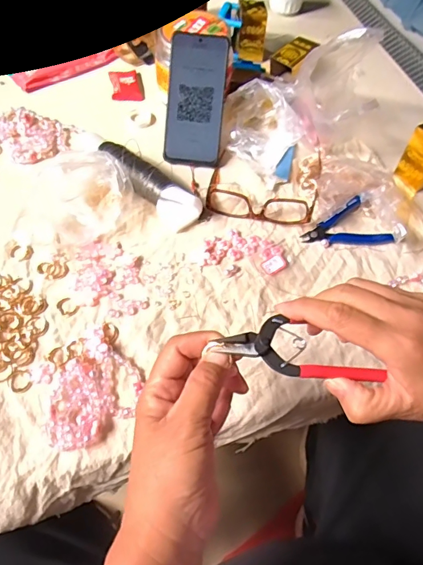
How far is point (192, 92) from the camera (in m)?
0.570
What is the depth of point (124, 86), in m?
0.659
